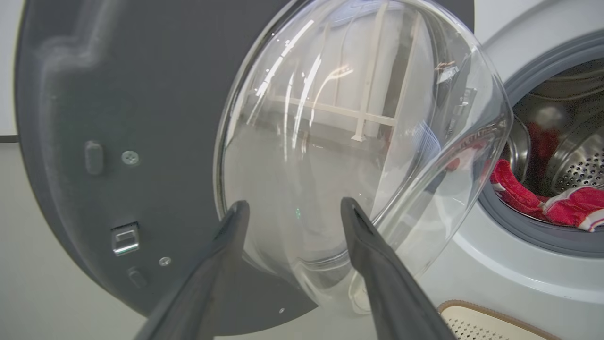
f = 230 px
Input: Compared with point (532, 63), is point (544, 259) closer to the camera? Yes or no?
Output: No
Input: From where the camera is, is point (532, 76) the more distant one compared to point (477, 298)? Yes or no?
Output: No
Input: Roughly how far is point (472, 286) from point (473, 230) in the actual scene? I need it in mm.
Output: The Euclidean distance from point (472, 286) to point (473, 230) measures 122 mm.
Input: What's the z-distance of point (473, 230) from the camera? I need it in mm.
Output: The distance from the camera to point (473, 230) is 401 mm.
Input: what is distance of point (472, 286) to the camera
I need it in mm.
Output: The camera's distance to point (472, 286) comes out to 428 mm.
Input: I'd like the distance from the camera to point (440, 289). I need it in mm.
Output: As far as I can tell, point (440, 289) is 468 mm from the camera.
Input: What is the true 3D distance from point (532, 63) to point (440, 289)? I need it in mm.
Output: Measured in 3D, the distance from point (532, 63) to point (440, 289) is 431 mm.
